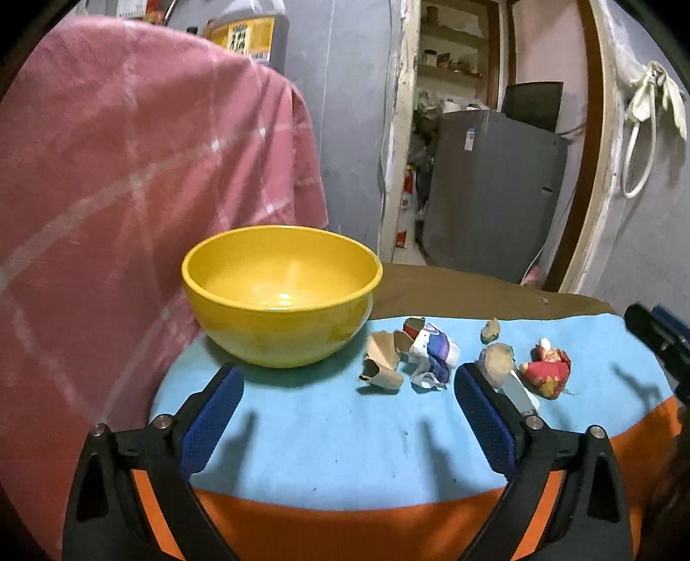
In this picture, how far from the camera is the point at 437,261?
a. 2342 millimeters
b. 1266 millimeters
b
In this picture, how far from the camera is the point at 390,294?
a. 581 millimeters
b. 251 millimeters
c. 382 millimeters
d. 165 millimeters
b
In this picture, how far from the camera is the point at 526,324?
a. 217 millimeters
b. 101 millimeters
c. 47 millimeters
a
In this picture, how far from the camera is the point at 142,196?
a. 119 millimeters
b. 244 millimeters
a
